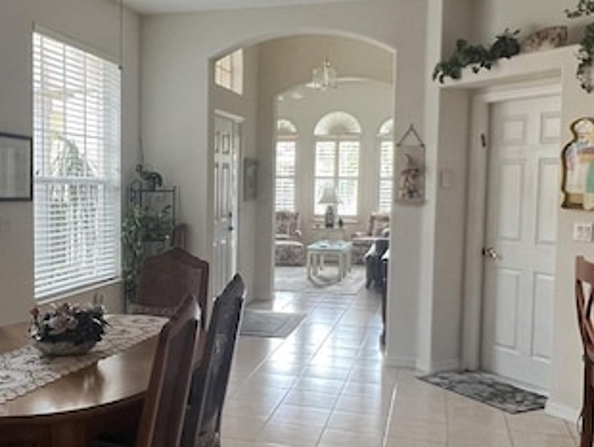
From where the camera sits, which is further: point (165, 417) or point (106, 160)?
point (106, 160)

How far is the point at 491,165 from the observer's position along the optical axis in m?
5.55

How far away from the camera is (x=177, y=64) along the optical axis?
19.7ft

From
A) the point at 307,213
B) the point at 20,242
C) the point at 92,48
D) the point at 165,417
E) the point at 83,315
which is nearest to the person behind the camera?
the point at 165,417

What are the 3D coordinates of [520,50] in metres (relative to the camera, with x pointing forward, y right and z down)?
(4.96, 1.50, -1.17)

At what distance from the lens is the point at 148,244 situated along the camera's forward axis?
19.0 feet

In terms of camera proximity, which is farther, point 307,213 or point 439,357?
point 307,213

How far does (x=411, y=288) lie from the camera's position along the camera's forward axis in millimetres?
5722

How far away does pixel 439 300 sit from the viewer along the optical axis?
5594 mm

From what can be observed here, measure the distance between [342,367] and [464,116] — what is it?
220 cm

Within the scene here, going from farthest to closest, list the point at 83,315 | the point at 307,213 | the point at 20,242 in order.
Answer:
the point at 307,213
the point at 20,242
the point at 83,315

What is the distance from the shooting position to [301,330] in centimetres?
701

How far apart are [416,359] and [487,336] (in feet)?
1.88

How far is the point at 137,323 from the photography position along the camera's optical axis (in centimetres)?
340

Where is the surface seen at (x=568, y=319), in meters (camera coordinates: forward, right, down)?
(4.73, 1.73, 0.62)

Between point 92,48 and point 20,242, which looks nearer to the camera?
point 20,242

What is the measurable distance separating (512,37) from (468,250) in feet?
5.35

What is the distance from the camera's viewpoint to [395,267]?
18.9ft

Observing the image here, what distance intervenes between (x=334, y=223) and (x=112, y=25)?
27.4ft

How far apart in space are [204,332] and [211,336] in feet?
0.21

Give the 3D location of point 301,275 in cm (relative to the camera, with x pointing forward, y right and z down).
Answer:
(1150, 5, 86)

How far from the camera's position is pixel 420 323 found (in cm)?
570

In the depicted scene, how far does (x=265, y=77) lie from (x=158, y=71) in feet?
9.66
